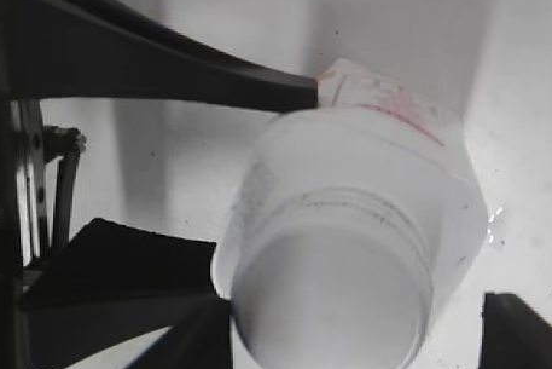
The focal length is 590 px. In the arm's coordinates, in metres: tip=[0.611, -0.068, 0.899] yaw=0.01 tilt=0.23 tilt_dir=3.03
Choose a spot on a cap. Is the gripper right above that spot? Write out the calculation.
Cap: pixel (330, 311)
Going straight down, the gripper lands at: (358, 339)
Offset right in the image: about -0.003 m
Offset up in the image: about 0.013 m
Image right, in the arm's axes = (cos(yaw), sin(yaw)) = (cos(0.01), sin(0.01)) = (1.000, 0.010)
Image up, in the arm's axes = (-sin(yaw), cos(yaw)) = (-0.010, 1.000)
Move = offset right * image right + offset up * image up = -0.003 * (1.000, 0.010) + 0.013 * (-0.010, 1.000) = (-0.003, 0.013) m
Target = tip + move = (0.611, -0.068) + (-0.003, 0.013) = (0.608, -0.055) m
Length of the move = sqrt((-0.003)^2 + 0.013^2) = 0.013 m
Lined up (within 0.02 m)? 0.013 < 0.02, so yes
